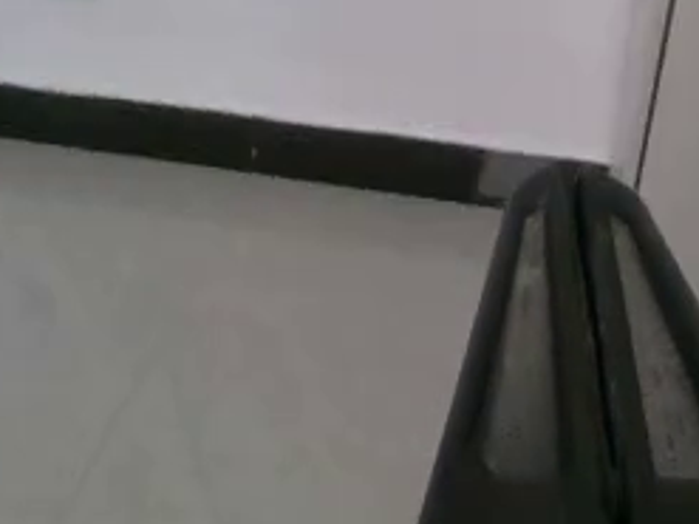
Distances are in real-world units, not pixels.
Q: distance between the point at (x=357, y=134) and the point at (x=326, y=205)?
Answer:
8.7 centimeters
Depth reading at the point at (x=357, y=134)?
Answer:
104.3 centimeters
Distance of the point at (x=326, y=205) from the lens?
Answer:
105.8 centimeters
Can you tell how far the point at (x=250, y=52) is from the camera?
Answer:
102.6 centimeters
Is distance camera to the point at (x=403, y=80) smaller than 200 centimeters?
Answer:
Yes
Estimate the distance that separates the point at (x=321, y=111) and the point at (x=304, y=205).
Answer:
10.6 centimeters
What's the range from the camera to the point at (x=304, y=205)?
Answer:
106.0 centimeters
